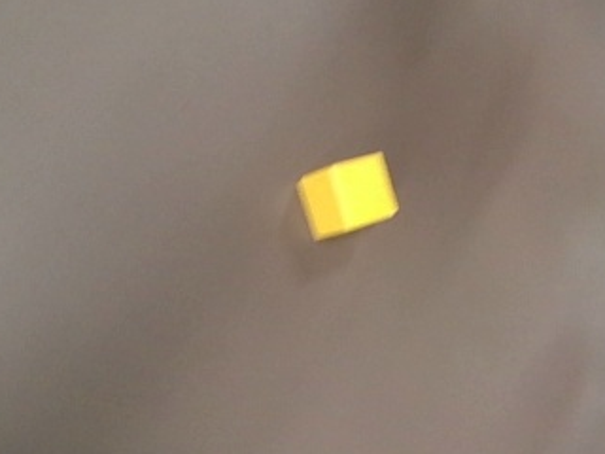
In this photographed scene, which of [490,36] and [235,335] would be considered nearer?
[235,335]

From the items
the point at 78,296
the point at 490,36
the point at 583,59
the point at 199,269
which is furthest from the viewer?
the point at 583,59

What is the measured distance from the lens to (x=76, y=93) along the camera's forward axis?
52.9cm

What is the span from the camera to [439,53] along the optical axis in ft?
2.345

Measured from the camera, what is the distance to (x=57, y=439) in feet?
1.580

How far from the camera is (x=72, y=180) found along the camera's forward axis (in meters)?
0.518

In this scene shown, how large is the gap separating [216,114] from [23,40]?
13.4 centimetres

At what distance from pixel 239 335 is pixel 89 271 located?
115mm

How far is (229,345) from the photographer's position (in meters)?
0.552

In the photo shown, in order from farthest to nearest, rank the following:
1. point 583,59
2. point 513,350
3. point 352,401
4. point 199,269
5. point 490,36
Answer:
point 583,59
point 490,36
point 513,350
point 352,401
point 199,269

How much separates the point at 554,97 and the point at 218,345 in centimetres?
48.5

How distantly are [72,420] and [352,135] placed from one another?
32.0 cm

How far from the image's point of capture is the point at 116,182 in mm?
532

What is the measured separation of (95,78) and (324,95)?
0.611 ft

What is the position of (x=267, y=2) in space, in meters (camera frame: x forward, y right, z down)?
(0.622, -0.026, -0.179)

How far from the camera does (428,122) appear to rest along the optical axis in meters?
0.692

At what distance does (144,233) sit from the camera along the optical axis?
0.535 meters

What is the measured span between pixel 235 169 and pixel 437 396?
0.877 feet

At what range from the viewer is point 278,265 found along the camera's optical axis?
23.00 inches

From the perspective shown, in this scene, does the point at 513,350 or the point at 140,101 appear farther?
the point at 513,350

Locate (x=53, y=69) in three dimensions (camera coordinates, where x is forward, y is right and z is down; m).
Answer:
(0.525, -0.161, -0.102)

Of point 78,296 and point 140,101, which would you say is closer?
point 78,296

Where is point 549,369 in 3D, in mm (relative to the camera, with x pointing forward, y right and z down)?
(725, 255, 148)
